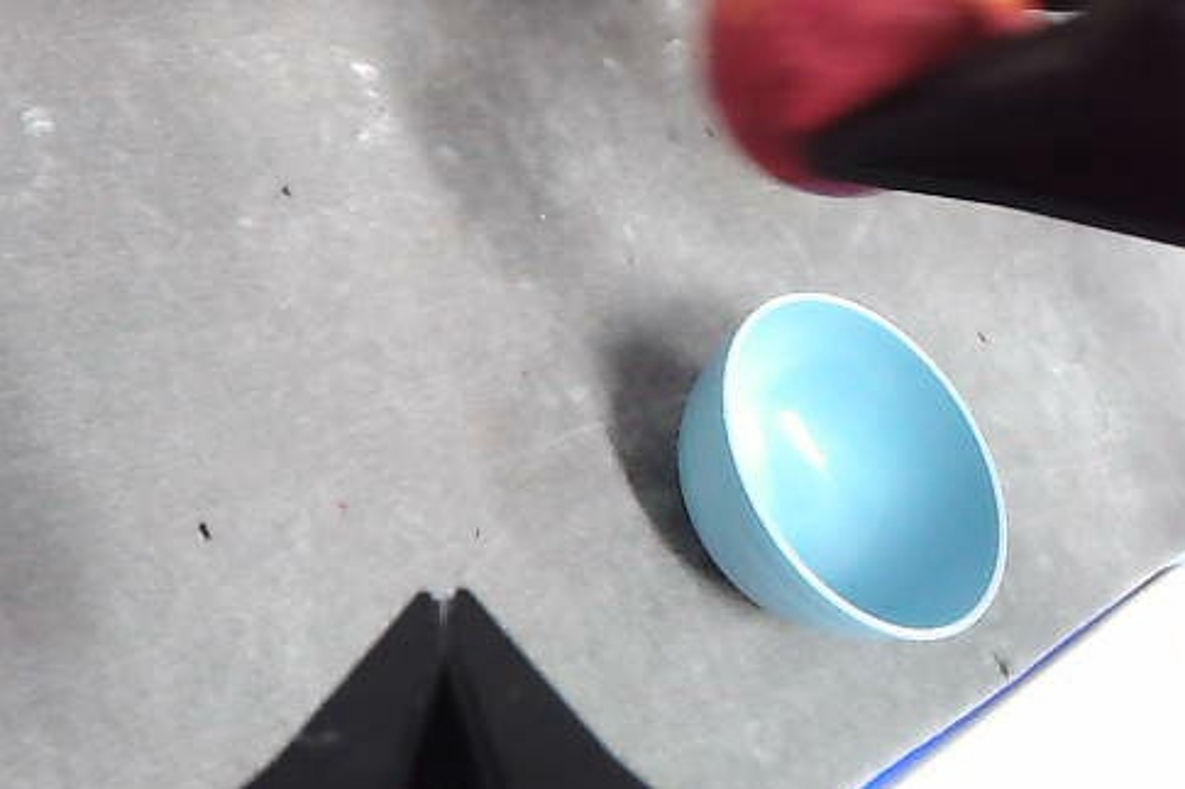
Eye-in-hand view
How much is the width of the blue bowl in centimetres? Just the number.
11.7
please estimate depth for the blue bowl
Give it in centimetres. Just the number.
42.7
